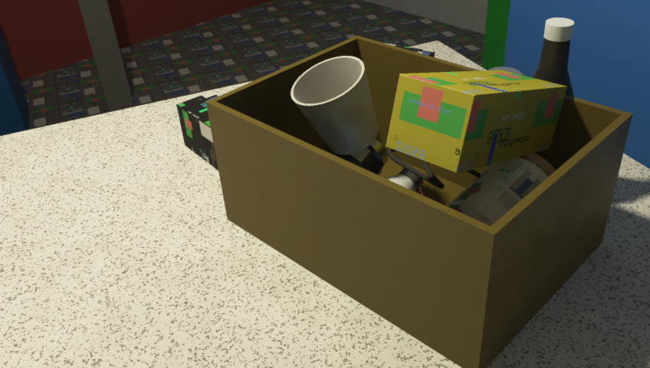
The z-distance from the camera to the box @ <473, 117> is 53.2 cm.
In this image, the depth of the surface at <375, 278> is roughly 63.1 cm.
The picture puts the cup @ <341, 113> at a depth of 70.2 cm.
Measured from the camera, the surface at <231, 95> is 73.3 cm away.
The Euclidean distance from the cup @ <341, 113> to the surface at <265, 193> measures 12.6 cm.
In camera coordinates, the surface at <553, 246> has a depth of 60.7 cm.
